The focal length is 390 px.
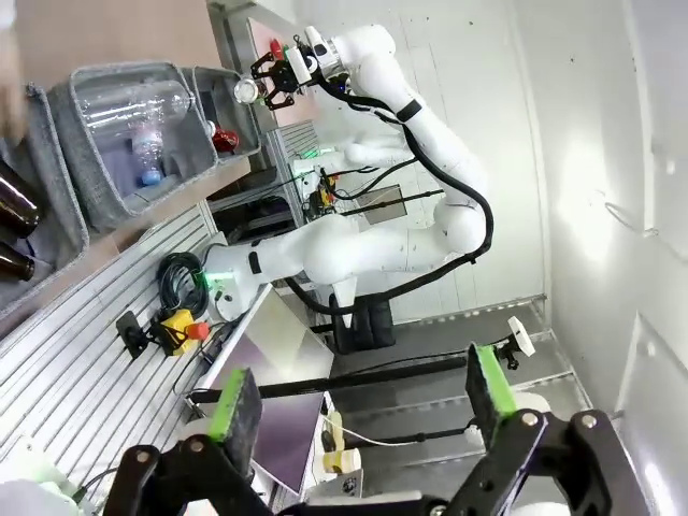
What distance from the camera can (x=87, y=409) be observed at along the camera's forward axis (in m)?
0.527

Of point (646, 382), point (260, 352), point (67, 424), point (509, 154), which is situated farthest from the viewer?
point (509, 154)

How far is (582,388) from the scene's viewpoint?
3.066 m

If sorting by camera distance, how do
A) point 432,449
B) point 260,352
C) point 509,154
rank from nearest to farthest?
point 260,352 < point 432,449 < point 509,154

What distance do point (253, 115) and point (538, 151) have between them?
3.087 metres

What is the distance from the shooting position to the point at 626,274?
2137 millimetres

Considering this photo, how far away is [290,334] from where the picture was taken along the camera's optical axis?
1261mm

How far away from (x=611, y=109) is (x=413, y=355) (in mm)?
2932

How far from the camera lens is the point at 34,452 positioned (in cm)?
38.7

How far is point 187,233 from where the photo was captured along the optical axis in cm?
95.5

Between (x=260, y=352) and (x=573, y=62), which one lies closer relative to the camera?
(x=260, y=352)

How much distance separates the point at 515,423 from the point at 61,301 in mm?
693

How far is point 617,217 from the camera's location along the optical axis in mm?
2064

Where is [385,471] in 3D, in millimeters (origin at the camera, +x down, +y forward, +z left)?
(1639, 2766, -321)

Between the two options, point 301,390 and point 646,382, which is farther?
point 646,382

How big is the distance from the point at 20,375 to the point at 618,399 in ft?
11.277

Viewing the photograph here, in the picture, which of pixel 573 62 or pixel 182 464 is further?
pixel 573 62

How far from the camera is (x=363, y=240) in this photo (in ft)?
3.002

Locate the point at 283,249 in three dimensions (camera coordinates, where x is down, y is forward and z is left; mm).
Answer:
(-35, 963, 154)

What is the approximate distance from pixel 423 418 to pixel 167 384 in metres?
2.909

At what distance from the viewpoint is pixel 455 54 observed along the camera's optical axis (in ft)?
9.375

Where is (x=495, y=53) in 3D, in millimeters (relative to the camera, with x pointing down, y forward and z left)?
(-1801, 2810, -1283)

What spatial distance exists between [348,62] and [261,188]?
1.386m
